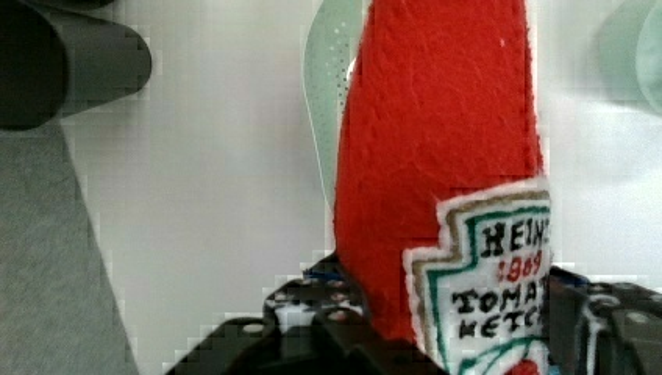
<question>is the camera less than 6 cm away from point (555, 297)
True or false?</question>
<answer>False</answer>
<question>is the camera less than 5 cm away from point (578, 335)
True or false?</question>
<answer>False</answer>
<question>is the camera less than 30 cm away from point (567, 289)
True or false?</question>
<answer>True</answer>
